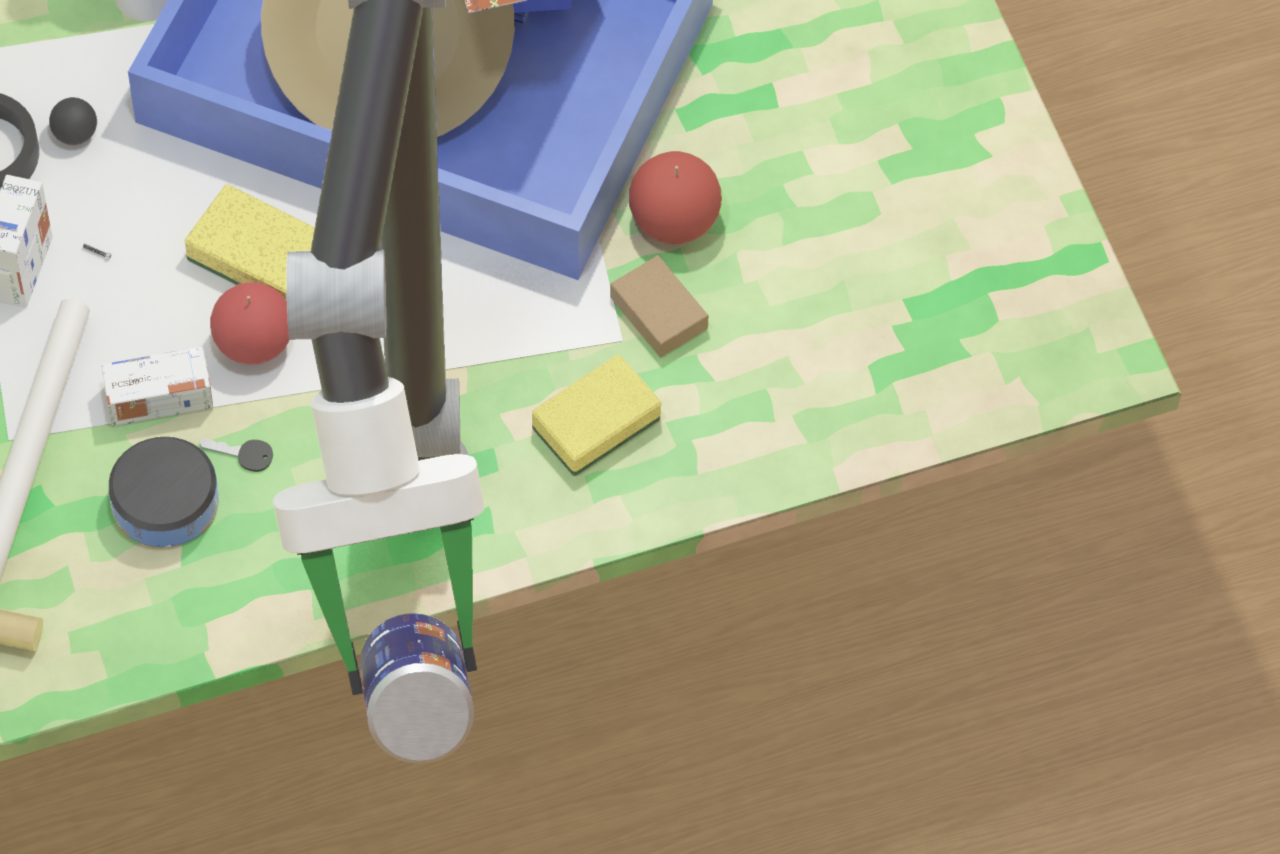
distance camera the can at (163,491)
Use m. Just the number. 3.27
Length of the straight line joining the sponge at (596,415) and the can at (163,491) in m? Just the number. 0.35
Find the depth of the box at (157,386). Use m. Just the number. 3.32
How far off is point (206,62) from whoever took this picture in m? Just the number. 3.51
Let me know whether point (343,328) is farther from the camera than 5 meters. Return a boolean. false
